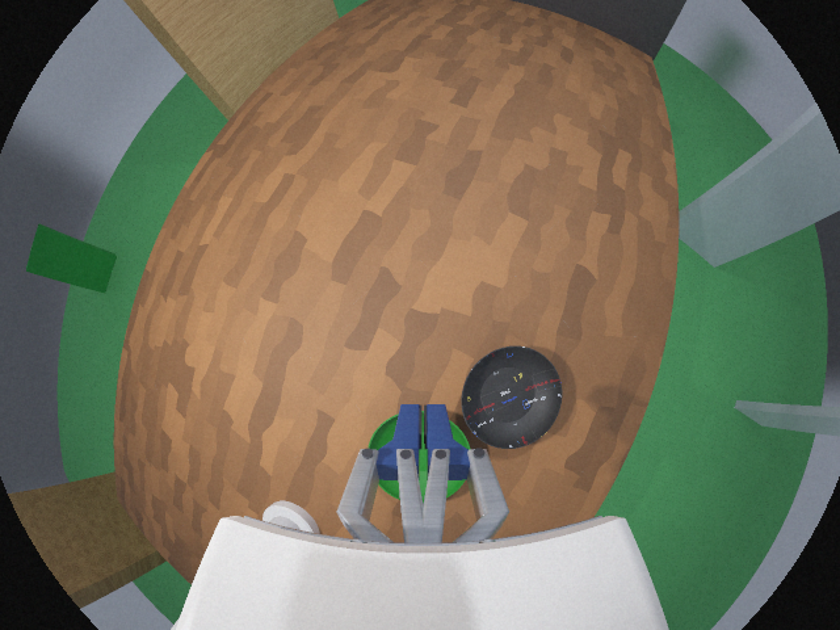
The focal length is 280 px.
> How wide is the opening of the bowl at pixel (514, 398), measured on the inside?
11.3cm.
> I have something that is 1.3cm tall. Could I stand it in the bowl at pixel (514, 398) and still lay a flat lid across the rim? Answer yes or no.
Yes.
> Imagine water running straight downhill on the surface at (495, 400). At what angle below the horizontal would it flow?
0 degrees.
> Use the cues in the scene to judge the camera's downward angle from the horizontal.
81 degrees.
